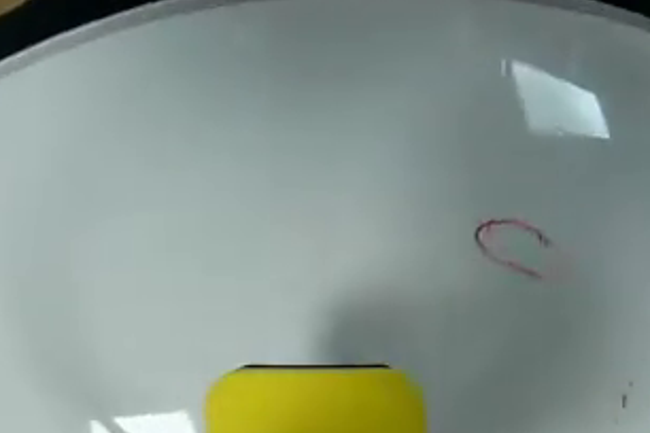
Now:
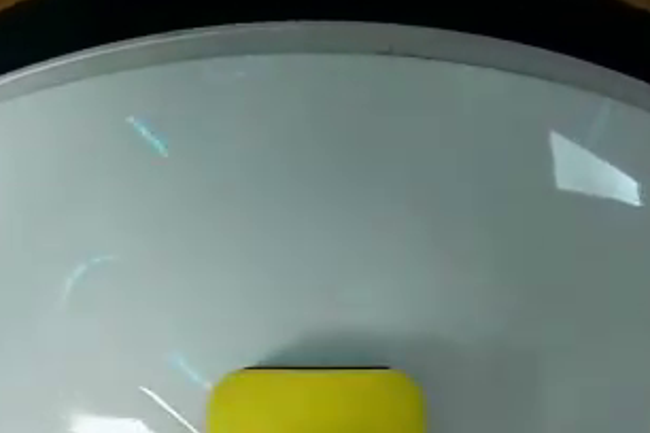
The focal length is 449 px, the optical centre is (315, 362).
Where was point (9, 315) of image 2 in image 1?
[294, 144]
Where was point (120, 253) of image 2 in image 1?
[390, 100]
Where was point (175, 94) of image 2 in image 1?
[392, 12]
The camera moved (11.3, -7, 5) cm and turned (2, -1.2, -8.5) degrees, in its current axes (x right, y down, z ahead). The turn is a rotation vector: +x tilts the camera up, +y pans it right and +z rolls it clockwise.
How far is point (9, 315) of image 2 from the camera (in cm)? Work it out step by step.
Same point in image 1: (294, 144)
Lens distortion: too large to triangulate
Depth ≈ 12.8 cm
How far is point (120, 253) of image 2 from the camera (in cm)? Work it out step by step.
Same point in image 1: (390, 100)
Lens distortion: too large to triangulate
Depth ≈ 12.6 cm
